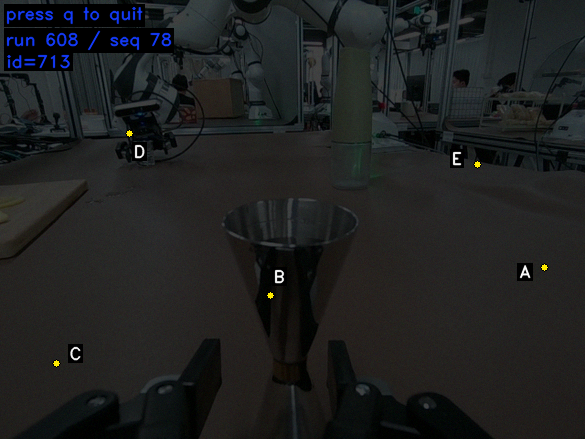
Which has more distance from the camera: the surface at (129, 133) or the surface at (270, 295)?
the surface at (129, 133)
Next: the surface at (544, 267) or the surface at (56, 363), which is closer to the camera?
the surface at (56, 363)
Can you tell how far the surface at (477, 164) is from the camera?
around 87.6 centimeters
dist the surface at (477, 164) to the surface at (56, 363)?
around 92.1 centimeters
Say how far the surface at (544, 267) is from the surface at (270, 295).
around 33.4 centimeters
